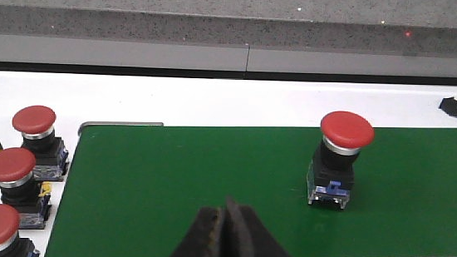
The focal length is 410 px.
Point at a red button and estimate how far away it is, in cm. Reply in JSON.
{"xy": [344, 128], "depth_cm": 29.4}
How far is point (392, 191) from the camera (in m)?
0.351
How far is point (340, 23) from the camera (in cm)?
52.8
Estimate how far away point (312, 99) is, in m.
0.562
